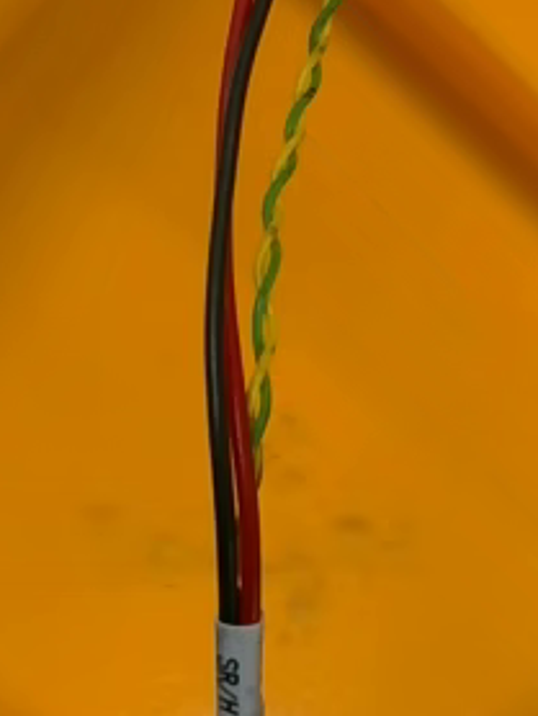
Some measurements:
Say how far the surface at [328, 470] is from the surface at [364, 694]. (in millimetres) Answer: about 77 mm
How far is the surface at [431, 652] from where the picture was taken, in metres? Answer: about 0.319 m
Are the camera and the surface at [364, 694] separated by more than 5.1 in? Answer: yep
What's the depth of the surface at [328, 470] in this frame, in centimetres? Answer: about 29.9 cm
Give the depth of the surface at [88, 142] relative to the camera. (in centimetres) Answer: about 26.8 cm
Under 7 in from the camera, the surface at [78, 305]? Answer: nope
